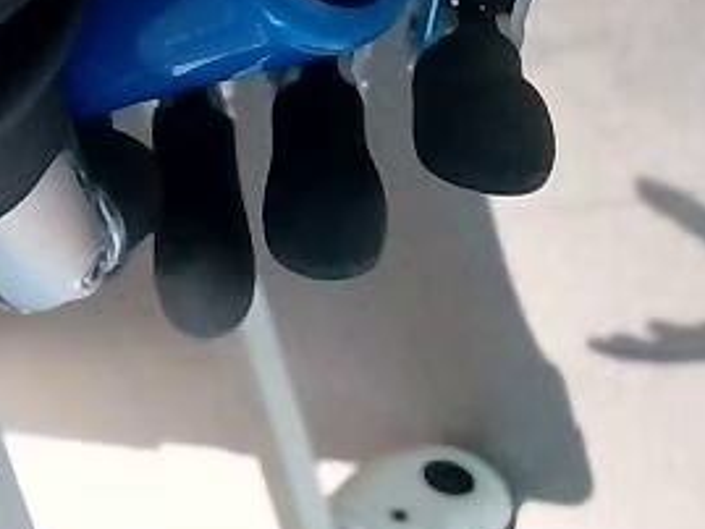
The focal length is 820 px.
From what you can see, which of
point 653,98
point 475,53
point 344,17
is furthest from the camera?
point 653,98

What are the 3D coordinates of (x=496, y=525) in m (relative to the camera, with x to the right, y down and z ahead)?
(0.106, 0.199, 0.674)

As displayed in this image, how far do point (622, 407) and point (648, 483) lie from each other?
6.1 centimetres

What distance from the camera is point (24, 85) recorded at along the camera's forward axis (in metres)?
0.067

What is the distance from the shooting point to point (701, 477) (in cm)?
64.5

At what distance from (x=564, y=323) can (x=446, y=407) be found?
0.414 ft

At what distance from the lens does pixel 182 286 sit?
124 millimetres

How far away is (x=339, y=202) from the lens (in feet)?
0.413

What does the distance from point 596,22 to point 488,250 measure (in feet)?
0.578

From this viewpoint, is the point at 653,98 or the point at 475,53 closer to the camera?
the point at 475,53

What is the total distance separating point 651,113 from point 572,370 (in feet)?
0.644

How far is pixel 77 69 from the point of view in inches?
3.59

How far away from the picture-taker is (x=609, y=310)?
24.80 inches

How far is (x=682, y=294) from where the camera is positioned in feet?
1.990

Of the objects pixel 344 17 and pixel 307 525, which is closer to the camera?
pixel 344 17

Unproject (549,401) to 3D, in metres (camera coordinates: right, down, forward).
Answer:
(0.145, 0.104, 0.673)

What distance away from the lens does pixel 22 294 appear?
100 mm

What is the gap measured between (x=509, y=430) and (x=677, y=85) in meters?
0.290

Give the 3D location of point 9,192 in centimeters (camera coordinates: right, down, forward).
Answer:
(-3.5, -0.7, 7.9)

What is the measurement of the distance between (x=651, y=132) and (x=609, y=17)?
79 millimetres

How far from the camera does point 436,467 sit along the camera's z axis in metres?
0.700

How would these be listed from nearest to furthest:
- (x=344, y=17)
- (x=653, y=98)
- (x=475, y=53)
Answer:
(x=344, y=17) → (x=475, y=53) → (x=653, y=98)
